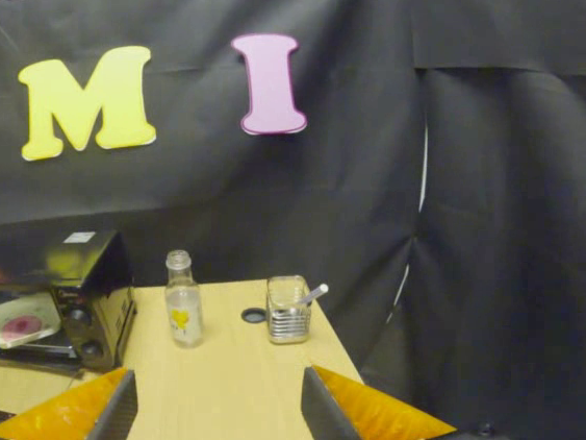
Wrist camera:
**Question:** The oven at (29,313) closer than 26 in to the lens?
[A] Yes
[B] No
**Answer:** A

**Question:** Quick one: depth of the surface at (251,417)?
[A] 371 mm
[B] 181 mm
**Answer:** A

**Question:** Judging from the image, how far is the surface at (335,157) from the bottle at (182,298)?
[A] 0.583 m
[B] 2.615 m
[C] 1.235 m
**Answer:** A

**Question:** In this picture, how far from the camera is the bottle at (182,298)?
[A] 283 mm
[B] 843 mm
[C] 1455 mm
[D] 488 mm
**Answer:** D

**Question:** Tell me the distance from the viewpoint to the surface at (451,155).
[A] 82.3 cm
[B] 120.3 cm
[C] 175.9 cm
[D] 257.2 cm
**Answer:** A

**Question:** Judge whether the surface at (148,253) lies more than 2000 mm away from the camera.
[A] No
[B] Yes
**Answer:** A

